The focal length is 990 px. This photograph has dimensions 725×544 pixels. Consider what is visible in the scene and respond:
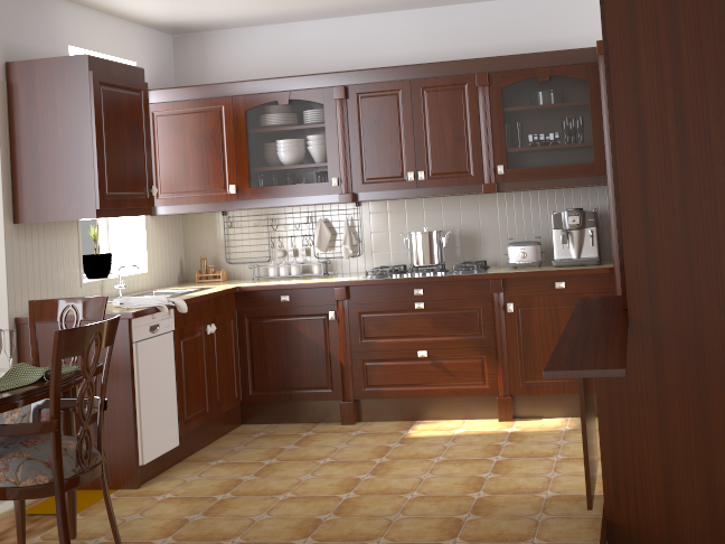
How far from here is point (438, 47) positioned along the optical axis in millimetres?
6053

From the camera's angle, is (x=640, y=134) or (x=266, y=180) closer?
(x=640, y=134)

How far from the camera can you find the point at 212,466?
16.7ft

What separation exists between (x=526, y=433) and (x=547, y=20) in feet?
8.09

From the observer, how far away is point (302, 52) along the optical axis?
6.29 meters

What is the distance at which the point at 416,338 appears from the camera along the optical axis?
565cm

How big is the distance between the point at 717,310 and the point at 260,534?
193 centimetres

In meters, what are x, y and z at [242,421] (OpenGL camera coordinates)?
(-0.70, -0.86, -5.99)

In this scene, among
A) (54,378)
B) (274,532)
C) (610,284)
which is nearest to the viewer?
(54,378)

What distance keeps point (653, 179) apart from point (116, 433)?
281 cm

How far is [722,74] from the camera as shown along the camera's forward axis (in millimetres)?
3121

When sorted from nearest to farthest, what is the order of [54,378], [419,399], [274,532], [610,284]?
[54,378] → [274,532] → [610,284] → [419,399]

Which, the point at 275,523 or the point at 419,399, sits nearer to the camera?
the point at 275,523

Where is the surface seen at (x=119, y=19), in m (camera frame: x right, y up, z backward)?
(-1.45, 1.50, -5.86)

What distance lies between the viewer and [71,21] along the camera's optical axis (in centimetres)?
536

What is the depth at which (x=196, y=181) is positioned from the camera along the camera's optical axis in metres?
6.05

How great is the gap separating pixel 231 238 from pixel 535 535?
11.2 ft

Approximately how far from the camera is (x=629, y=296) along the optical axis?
3.26 m

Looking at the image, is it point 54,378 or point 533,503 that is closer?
point 54,378

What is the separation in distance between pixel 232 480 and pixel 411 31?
2.93 metres

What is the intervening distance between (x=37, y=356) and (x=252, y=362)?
1.95m

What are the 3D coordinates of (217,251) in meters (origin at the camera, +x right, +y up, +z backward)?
(-0.94, 0.14, -6.55)

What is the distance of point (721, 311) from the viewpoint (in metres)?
3.19
